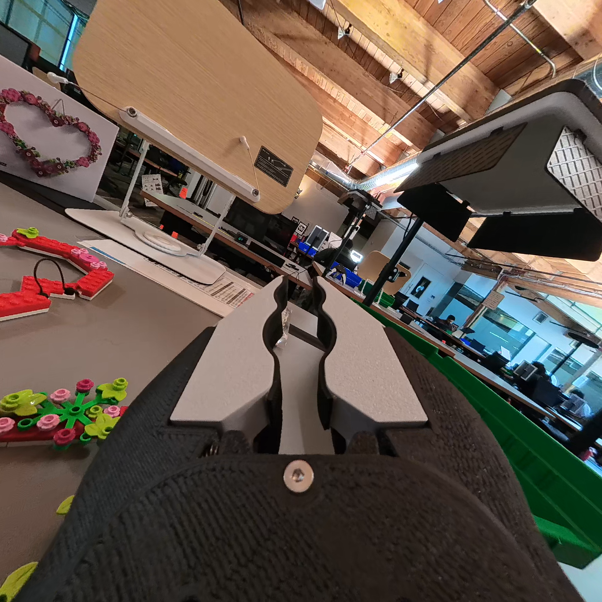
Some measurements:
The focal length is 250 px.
Between the spot at 405,396 and the spot at 200,251, the one closer to the camera is the spot at 405,396.
In this image, the depth of the spot at 457,132 is roughly 41.2cm.
As for the spot at 572,394 and the spot at 324,276, the farther away is the spot at 572,394.
The camera sees the spot at 48,51 at a depth of 484.2cm.
